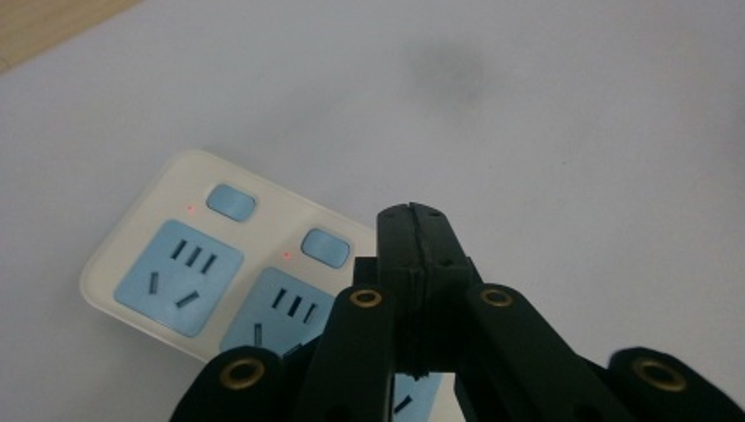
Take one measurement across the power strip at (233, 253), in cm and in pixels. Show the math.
True size ≈ 7.0 cm
Edges: (186, 352), (268, 181)
Apparent size = sqrt((268 - 186)^2 + (352 - 181)^2) = 190 px
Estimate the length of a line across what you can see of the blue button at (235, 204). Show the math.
True size ≈ 1.8 cm
Edges: (211, 194), (251, 212)
Apparent size = sqrt((251 - 211)^2 + (212 - 194)^2) = 44 px
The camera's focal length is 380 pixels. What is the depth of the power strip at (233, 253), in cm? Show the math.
Depth = focal length * true size / apparent size = 380 * 7.0 / 190 = 14.0 cm
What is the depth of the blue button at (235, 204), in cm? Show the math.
Depth = focal length * true size / apparent size = 380 * 1.8 / 44 = 15.5 cm
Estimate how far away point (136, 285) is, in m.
0.134
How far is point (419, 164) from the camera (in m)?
0.203
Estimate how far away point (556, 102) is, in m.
0.233
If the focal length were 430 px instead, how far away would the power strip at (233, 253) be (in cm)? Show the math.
Depth = focal length * true size / apparent size = 430 * 7.0 / 190 = 15.8 cm
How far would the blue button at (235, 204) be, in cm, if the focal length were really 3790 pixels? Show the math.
Depth = focal length * true size / apparent size = 3790 * 1.8 / 44 = 155.0 cm
